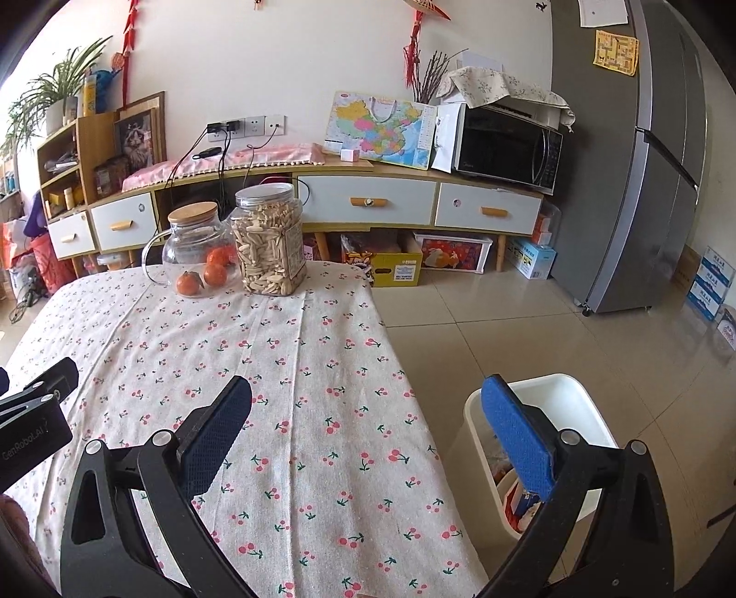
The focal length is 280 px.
What's the depth of the point at x=196, y=336 in this frame?
A) 12.7 in
B) 20.1 in
C) 31.9 in
D) 8.0 in
A

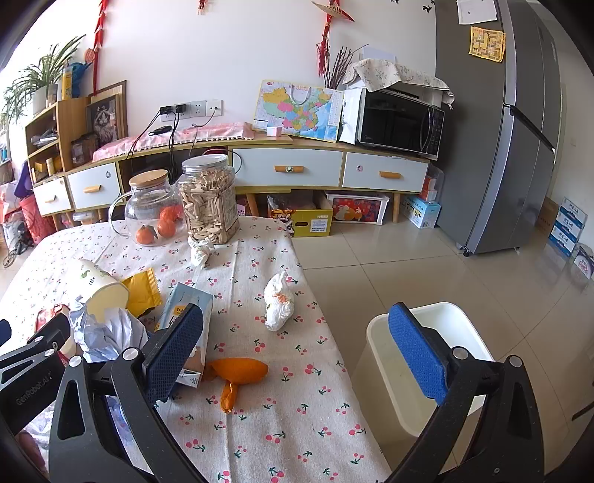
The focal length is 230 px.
What's the depth of the point at x=320, y=418 in this frame?
A) 4.9 in
B) 6.9 in
B

